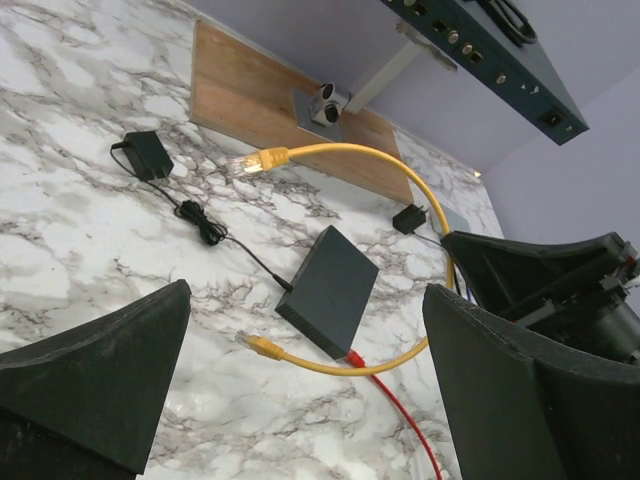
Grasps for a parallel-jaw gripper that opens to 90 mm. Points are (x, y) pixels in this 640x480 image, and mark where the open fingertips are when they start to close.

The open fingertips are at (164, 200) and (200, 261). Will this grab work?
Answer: No

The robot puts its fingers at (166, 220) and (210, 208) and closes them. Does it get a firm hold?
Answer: Yes

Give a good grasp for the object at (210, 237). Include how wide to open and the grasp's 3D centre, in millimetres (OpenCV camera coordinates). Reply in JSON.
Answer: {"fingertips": [[181, 194], [219, 257]], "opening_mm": 87, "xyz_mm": [-139, -22, 446]}

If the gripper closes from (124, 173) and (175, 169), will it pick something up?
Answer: Yes

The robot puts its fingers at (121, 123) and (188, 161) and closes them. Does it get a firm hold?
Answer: No

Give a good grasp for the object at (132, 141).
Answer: [[100, 144], [176, 179]]

